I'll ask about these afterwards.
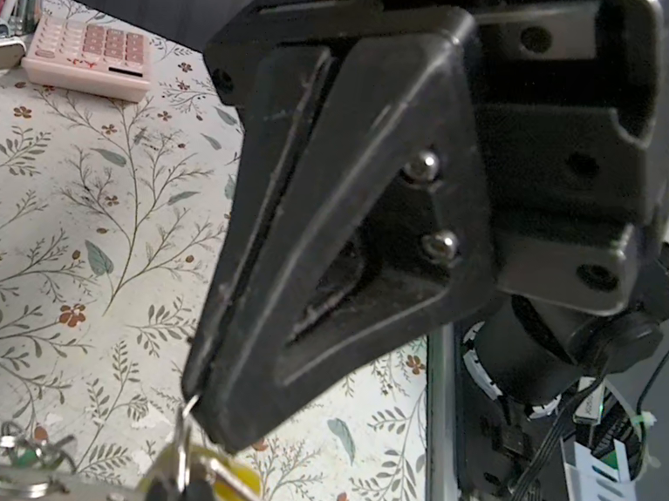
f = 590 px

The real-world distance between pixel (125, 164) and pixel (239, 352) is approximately 16 inches.
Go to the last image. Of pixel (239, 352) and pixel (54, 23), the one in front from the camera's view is pixel (239, 352).
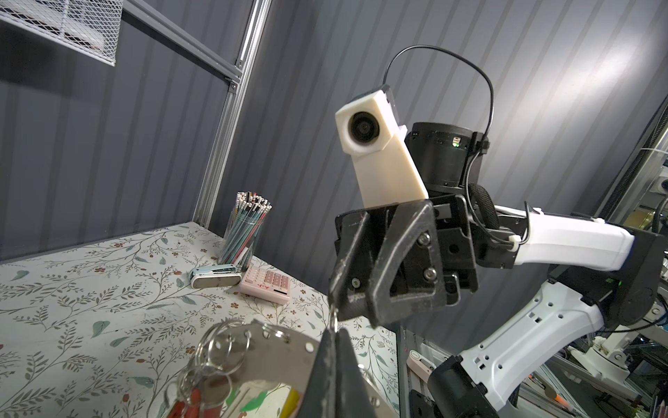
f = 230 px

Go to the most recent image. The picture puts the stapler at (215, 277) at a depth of 21 inches.
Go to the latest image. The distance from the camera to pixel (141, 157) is 22 inches.
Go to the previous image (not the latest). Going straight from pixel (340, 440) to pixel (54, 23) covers 18 inches.
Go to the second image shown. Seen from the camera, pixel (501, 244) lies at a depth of 9 inches.
